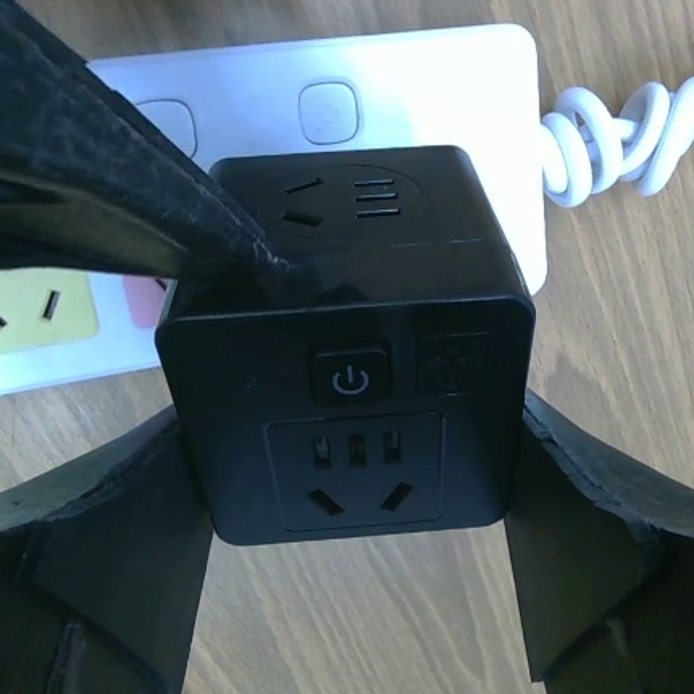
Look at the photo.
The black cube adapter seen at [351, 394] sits 4.2 cm from the gripper's fingertips.
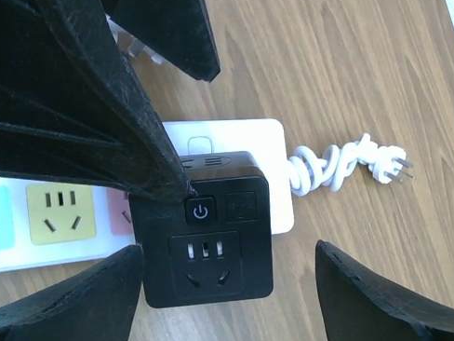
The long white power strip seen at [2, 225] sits 13.1 cm from the gripper's fingertips.
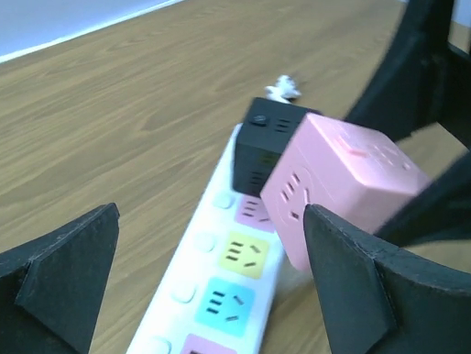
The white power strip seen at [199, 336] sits 12.0 cm from the gripper's fingertips.
